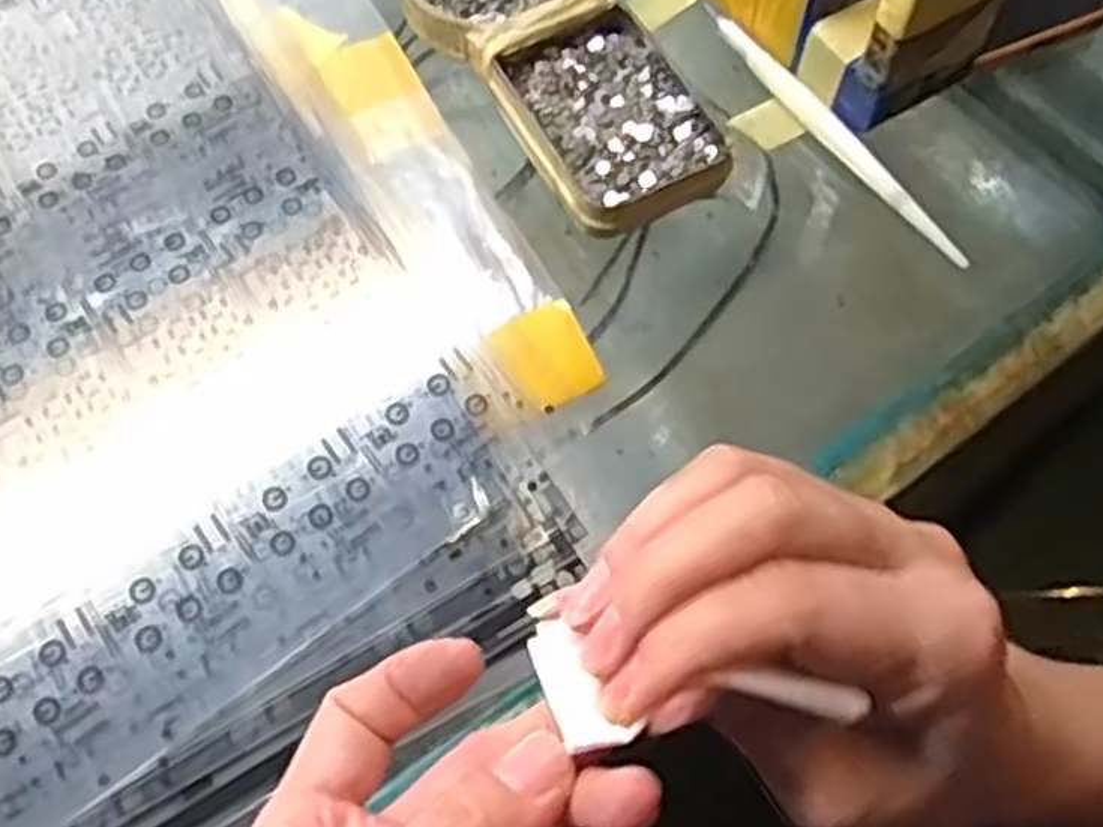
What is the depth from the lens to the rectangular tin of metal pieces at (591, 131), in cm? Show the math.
Opposite edges: (538, 25), (673, 212)
Real size across the line of sight ≈ 8.5 cm
Size in the image = √((673 − 538)² + (212 − 25)²) = 231 px
Focal length ≈ 1060 px
Distance = focal length × real size ÷ size in the image = 1060 × 8.5 ÷ 231 = 39.0 cm
